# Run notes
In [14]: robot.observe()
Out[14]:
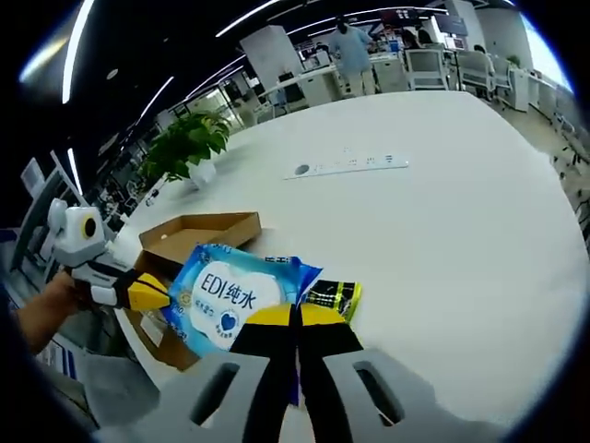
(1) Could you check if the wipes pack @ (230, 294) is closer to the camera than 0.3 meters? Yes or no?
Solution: yes
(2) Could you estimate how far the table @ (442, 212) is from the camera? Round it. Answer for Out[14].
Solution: around 0.24 meters
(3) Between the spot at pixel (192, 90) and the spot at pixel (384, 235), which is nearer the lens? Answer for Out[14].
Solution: the spot at pixel (384, 235)
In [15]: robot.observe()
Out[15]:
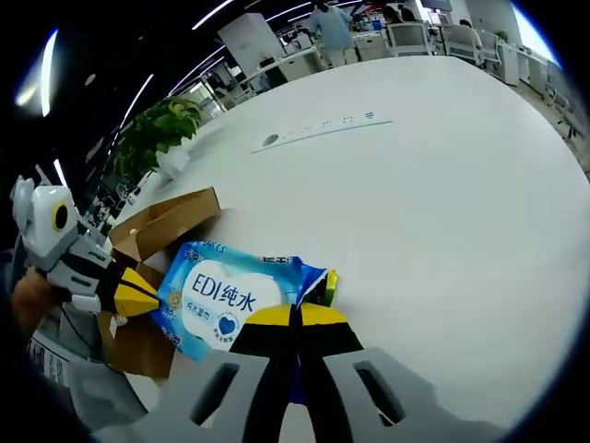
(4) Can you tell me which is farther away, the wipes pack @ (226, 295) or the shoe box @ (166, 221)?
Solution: the shoe box
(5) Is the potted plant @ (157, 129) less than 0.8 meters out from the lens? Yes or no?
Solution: yes
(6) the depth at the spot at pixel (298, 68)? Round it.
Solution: around 2.25 meters
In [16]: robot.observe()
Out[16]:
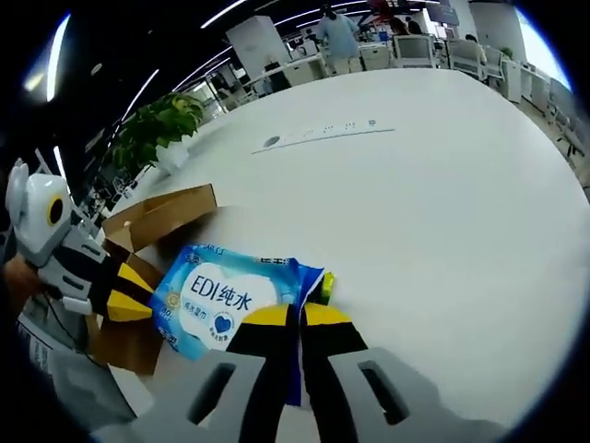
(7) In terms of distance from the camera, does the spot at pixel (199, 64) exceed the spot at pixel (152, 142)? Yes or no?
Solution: yes
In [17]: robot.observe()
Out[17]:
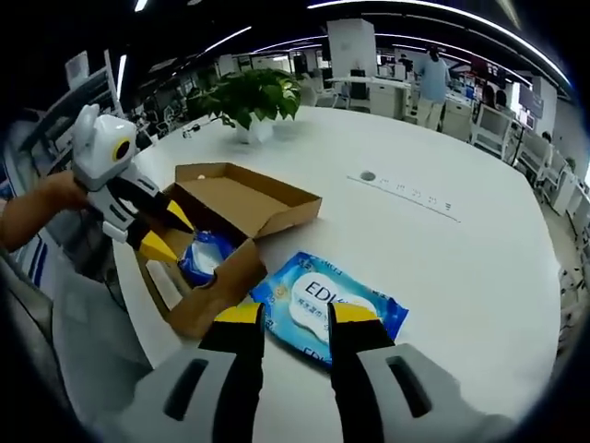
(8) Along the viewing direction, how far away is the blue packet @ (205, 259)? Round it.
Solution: around 0.27 meters
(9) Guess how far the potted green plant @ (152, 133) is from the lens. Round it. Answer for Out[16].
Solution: around 0.46 meters
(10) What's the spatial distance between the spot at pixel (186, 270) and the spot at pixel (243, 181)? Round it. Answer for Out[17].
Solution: around 0.27 meters
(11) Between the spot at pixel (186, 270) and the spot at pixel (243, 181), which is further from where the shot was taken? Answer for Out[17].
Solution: the spot at pixel (243, 181)
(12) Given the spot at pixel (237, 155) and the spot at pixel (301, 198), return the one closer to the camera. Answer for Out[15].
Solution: the spot at pixel (301, 198)
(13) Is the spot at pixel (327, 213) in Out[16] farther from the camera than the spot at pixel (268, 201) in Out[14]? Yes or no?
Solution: no
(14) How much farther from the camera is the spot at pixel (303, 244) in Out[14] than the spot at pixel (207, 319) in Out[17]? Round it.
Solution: 0.10 meters
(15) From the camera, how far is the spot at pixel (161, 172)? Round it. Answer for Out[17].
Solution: around 0.68 meters
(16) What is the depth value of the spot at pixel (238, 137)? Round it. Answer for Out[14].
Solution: around 1.02 meters
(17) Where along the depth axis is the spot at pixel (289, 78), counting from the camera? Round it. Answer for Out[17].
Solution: around 0.54 meters
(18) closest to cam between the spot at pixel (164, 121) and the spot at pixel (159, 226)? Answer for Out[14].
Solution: the spot at pixel (159, 226)
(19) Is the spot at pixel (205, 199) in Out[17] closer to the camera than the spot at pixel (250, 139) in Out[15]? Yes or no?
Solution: yes
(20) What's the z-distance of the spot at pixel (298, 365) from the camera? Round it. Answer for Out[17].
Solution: around 0.19 meters
